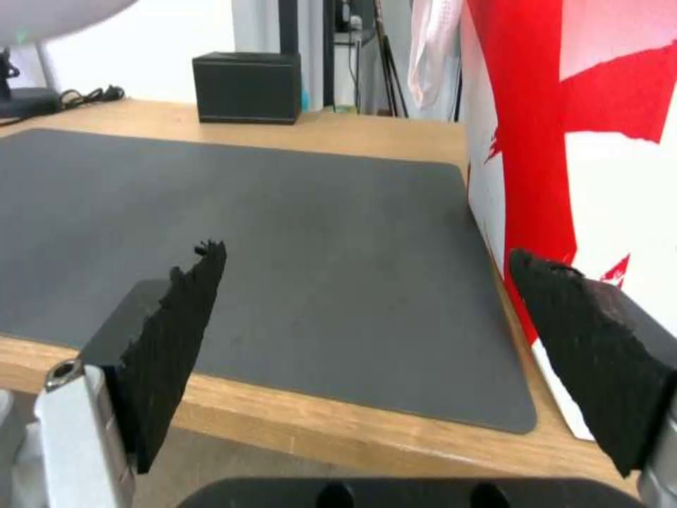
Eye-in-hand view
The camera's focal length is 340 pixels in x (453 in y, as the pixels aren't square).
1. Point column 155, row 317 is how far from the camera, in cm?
Roughly 8.4 cm
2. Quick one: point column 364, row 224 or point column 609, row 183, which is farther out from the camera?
Point column 364, row 224
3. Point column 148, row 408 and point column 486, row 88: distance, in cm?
Roughly 24.4 cm
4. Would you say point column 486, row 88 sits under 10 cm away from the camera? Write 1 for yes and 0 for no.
0
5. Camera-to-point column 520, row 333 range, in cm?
Roughly 28.1 cm
